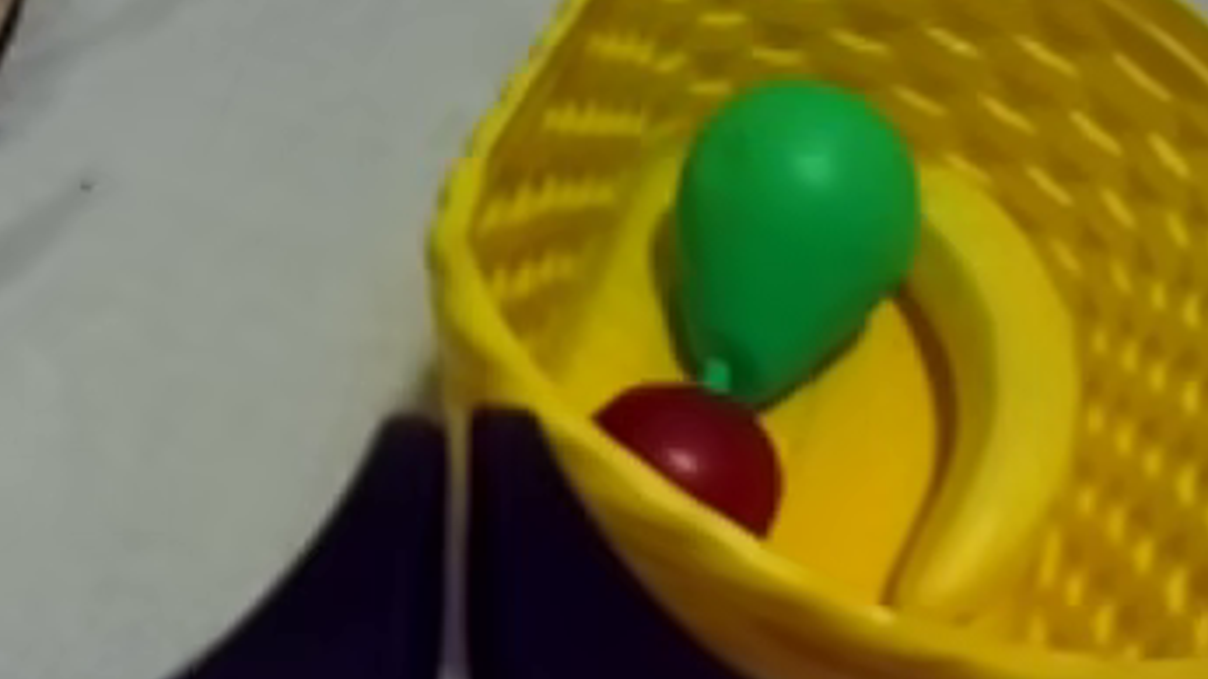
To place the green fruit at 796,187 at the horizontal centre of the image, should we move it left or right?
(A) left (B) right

(A)

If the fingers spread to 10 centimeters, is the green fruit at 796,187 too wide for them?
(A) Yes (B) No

(B)

